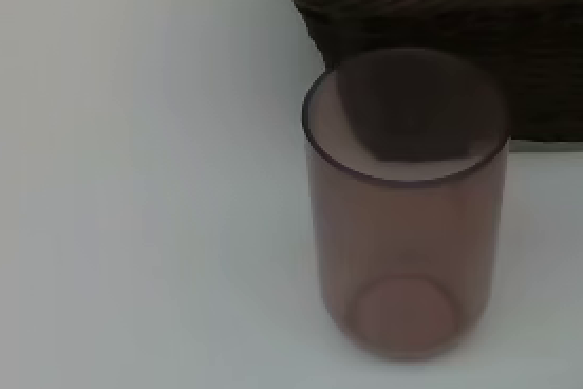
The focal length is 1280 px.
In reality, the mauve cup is 6.2 cm wide.
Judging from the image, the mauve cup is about 10.9 cm long.
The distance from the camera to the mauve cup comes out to 43.8 cm.
